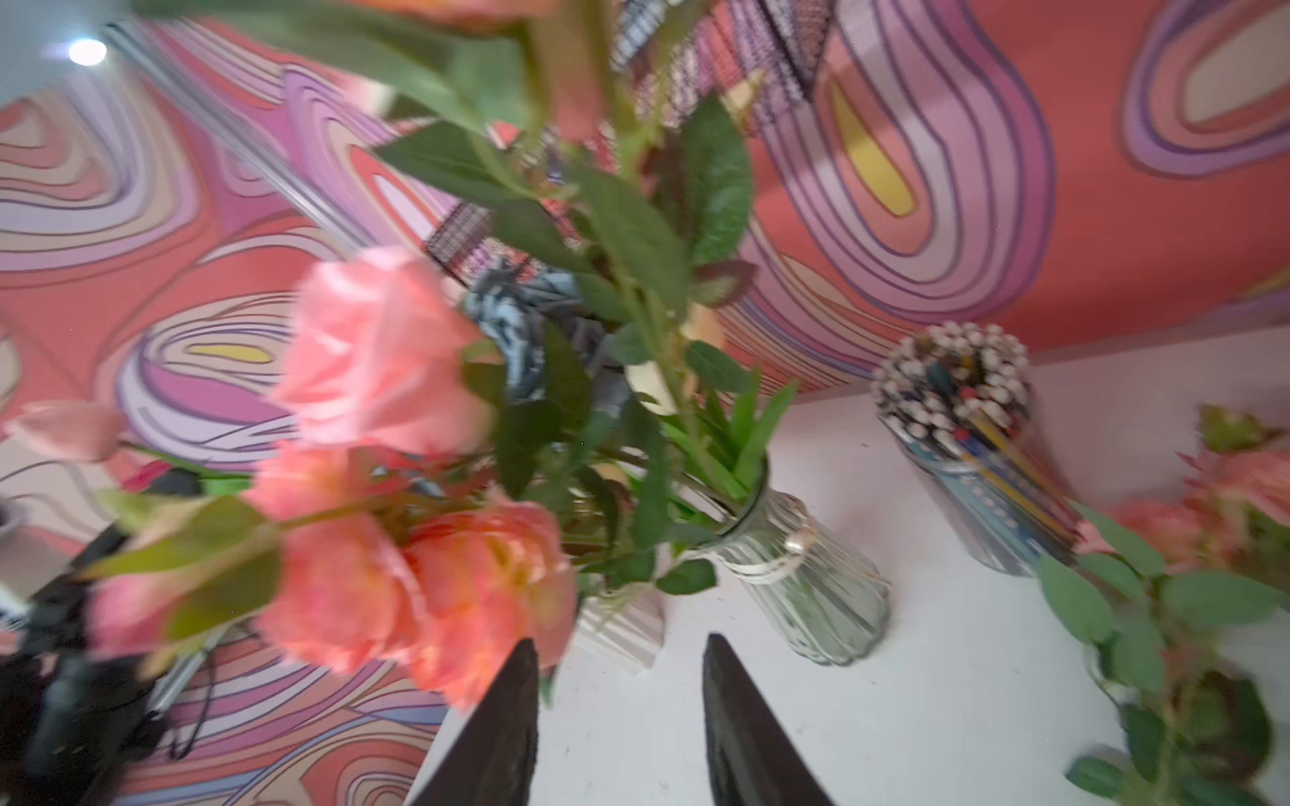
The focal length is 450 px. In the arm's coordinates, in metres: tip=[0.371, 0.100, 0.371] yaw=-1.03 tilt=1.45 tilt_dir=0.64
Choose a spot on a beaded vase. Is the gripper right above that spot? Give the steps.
Beaded vase: pixel (818, 585)
Going straight down, the gripper lands: below the image
Offset right in the image ≈ -0.025 m
Offset up in the image ≈ 0.172 m
Image right, in the arm's axes = (cos(yaw), sin(yaw)) = (cos(-1.03), sin(-1.03)) = (0.515, -0.857)
Image up, in the arm's axes = (-sin(yaw), cos(yaw)) = (0.857, 0.515)
Move = offset right * image right + offset up * image up = -0.025 * (0.515, -0.857) + 0.172 * (0.857, 0.515) = (0.135, 0.110) m
Target = tip + move = (0.371, 0.100) + (0.135, 0.110) = (0.506, 0.210) m
Length of the move = sqrt(0.135^2 + 0.110^2) = 0.174 m
Lined up (within 0.02 m)? 0.174 >= 0.02, so no
